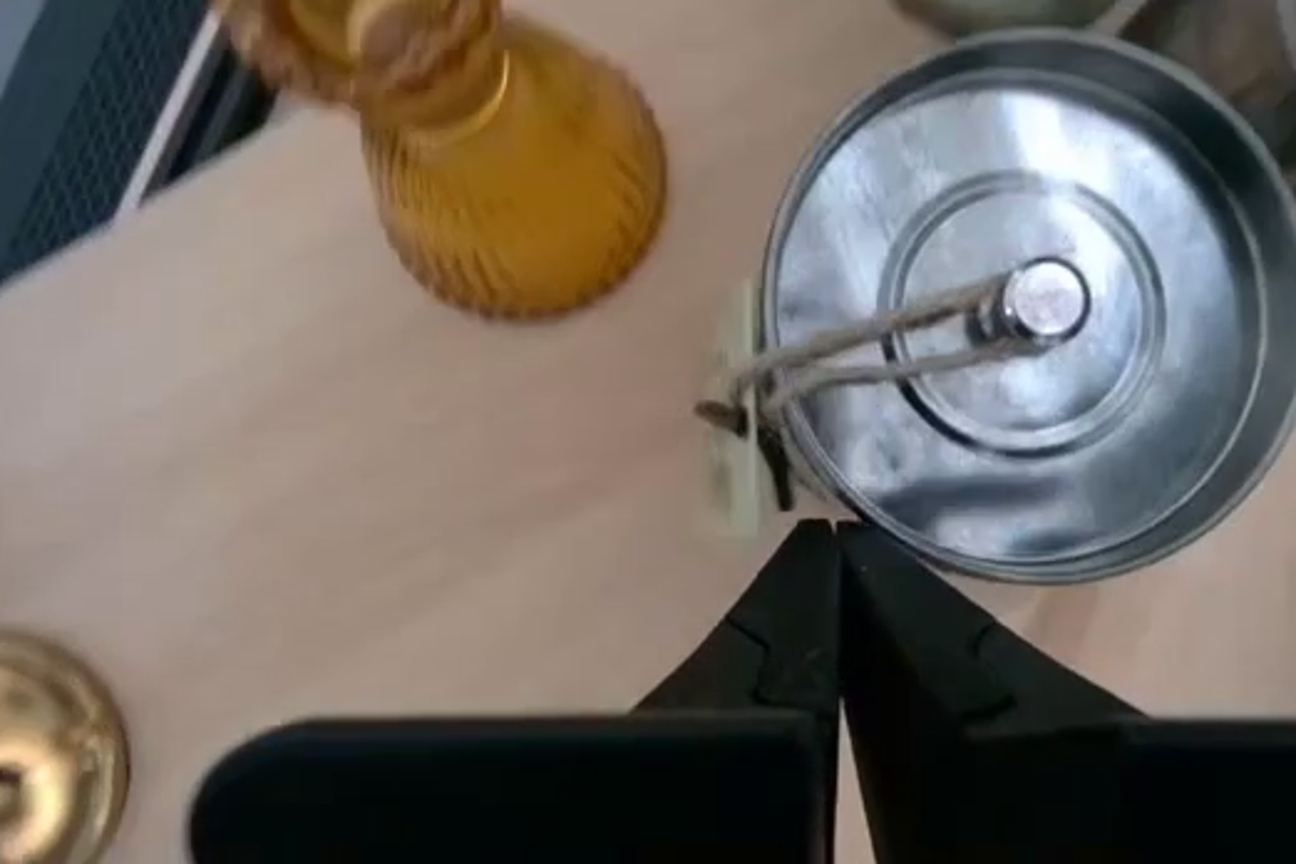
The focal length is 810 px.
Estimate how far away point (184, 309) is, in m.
0.192
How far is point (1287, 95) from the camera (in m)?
0.119
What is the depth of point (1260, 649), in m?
0.346
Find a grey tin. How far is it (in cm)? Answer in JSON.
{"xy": [1046, 155], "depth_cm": 11.9}
